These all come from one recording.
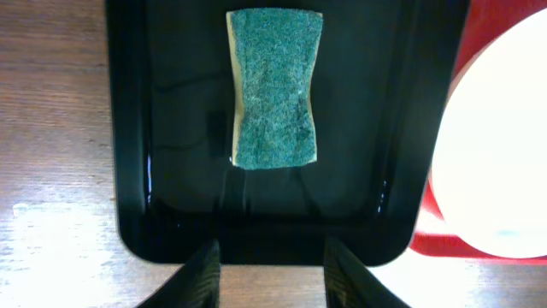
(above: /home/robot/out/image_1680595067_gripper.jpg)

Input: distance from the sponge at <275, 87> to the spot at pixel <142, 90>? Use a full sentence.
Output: The distance separating the sponge at <275, 87> and the spot at pixel <142, 90> is roughly 85 millimeters.
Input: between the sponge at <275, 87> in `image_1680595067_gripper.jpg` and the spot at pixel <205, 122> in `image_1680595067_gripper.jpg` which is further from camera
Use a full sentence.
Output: Between the sponge at <275, 87> in `image_1680595067_gripper.jpg` and the spot at pixel <205, 122> in `image_1680595067_gripper.jpg`, the one lying at greater depth is the spot at pixel <205, 122> in `image_1680595067_gripper.jpg`.
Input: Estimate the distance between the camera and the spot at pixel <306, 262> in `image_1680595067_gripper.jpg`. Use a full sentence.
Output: The estimated depth of the spot at pixel <306, 262> in `image_1680595067_gripper.jpg` from the camera is 184 millimeters.
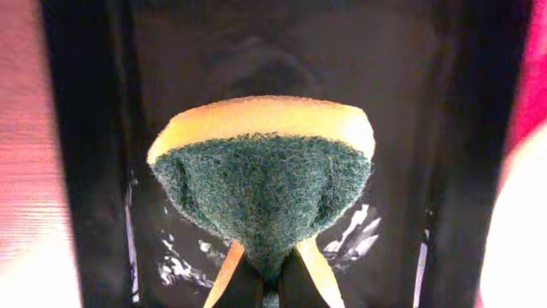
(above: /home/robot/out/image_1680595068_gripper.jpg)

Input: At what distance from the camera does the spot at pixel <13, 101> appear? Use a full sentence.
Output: The spot at pixel <13, 101> sits 154 millimeters from the camera.
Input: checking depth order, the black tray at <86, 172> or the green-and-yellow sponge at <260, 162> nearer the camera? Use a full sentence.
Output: Looking at the black tray at <86, 172> and the green-and-yellow sponge at <260, 162>, the camera sits closer to the green-and-yellow sponge.
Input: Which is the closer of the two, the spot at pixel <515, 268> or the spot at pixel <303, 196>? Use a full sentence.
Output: Of the spot at pixel <515, 268> and the spot at pixel <303, 196>, the shallower in depth is the spot at pixel <303, 196>.
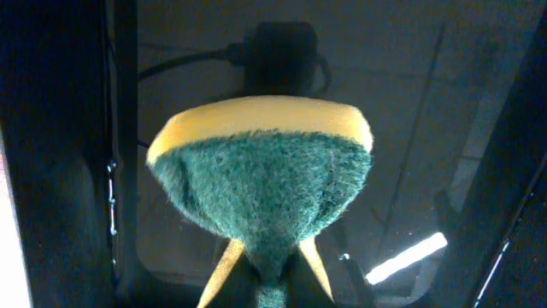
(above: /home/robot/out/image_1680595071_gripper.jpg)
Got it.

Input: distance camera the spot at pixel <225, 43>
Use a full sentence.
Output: The scene depth at the spot at pixel <225, 43> is 101 millimeters.
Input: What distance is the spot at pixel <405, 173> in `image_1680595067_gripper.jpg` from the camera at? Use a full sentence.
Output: The spot at pixel <405, 173> in `image_1680595067_gripper.jpg` has a depth from the camera of 193 millimeters.
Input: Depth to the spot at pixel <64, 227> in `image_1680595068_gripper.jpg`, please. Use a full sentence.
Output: Along the camera's viewing axis, the spot at pixel <64, 227> in `image_1680595068_gripper.jpg` is 169 millimeters out.
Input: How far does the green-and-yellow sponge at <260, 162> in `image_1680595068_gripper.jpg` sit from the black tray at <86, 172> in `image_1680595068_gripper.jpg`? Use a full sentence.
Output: A string stretched from the black tray at <86, 172> in `image_1680595068_gripper.jpg` to the green-and-yellow sponge at <260, 162> in `image_1680595068_gripper.jpg` would measure 110 millimeters.
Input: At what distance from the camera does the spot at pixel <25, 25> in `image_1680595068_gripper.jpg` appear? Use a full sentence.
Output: Seen from the camera, the spot at pixel <25, 25> in `image_1680595068_gripper.jpg` lies at a depth of 147 millimeters.
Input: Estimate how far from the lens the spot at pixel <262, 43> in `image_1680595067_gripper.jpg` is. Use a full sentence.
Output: From the lens, the spot at pixel <262, 43> in `image_1680595067_gripper.jpg` is about 151 millimeters away.
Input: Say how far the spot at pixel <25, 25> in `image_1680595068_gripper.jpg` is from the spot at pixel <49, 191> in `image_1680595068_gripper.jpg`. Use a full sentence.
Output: distance from the spot at pixel <25, 25> in `image_1680595068_gripper.jpg` to the spot at pixel <49, 191> in `image_1680595068_gripper.jpg` is roughly 92 millimeters
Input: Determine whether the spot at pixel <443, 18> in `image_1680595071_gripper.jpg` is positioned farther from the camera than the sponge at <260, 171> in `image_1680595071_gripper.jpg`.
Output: yes
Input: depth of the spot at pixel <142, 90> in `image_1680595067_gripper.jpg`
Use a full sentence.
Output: From where the picture was taken, the spot at pixel <142, 90> in `image_1680595067_gripper.jpg` is about 174 millimeters away.
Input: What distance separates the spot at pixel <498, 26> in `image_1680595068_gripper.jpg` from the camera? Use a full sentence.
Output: The distance between the lens and the spot at pixel <498, 26> in `image_1680595068_gripper.jpg` is 120 millimeters.
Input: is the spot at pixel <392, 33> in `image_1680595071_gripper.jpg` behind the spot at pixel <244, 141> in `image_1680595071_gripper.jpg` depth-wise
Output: yes
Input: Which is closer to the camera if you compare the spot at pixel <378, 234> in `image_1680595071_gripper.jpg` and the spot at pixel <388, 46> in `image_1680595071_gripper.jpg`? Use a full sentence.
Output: Measured from the camera, the closer of the spot at pixel <378, 234> in `image_1680595071_gripper.jpg` and the spot at pixel <388, 46> in `image_1680595071_gripper.jpg` is the spot at pixel <388, 46> in `image_1680595071_gripper.jpg`.
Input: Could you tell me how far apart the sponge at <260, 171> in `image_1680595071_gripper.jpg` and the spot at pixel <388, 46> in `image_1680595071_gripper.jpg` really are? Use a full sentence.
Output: The actual distance between the sponge at <260, 171> in `image_1680595071_gripper.jpg` and the spot at pixel <388, 46> in `image_1680595071_gripper.jpg` is close to 73 millimeters.
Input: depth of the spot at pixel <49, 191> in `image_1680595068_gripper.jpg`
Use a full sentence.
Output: The scene depth at the spot at pixel <49, 191> in `image_1680595068_gripper.jpg` is 165 millimeters.
